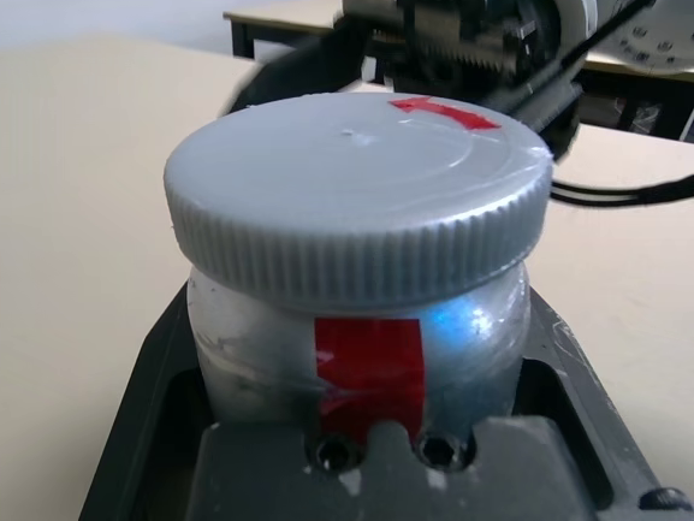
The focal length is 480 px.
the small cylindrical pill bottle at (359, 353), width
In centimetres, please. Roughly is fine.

Approximately 6 centimetres.

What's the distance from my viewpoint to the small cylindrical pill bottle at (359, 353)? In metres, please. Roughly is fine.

Approximately 0.06 metres.

